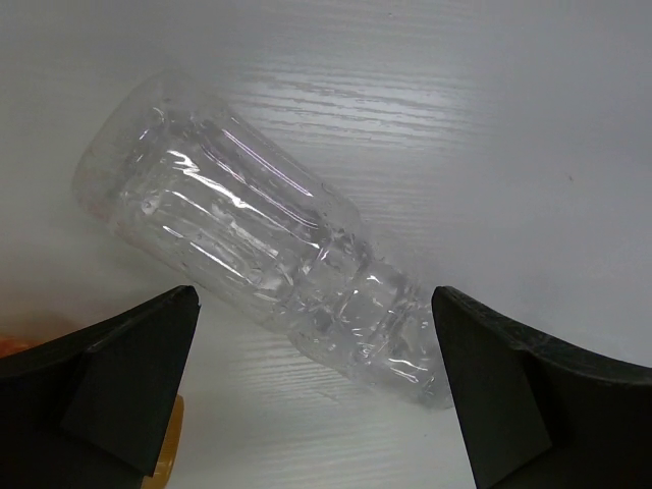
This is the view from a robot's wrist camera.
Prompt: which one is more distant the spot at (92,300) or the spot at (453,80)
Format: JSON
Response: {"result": "spot at (453,80)"}

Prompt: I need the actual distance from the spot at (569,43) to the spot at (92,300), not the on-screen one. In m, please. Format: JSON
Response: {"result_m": 0.280}

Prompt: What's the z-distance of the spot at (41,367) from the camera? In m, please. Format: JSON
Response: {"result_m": 0.074}

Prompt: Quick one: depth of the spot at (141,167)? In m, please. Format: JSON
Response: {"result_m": 0.173}

